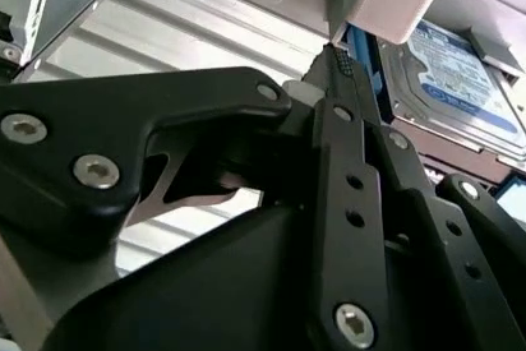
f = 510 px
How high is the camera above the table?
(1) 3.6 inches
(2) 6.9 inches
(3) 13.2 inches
(3) 13.2 inches
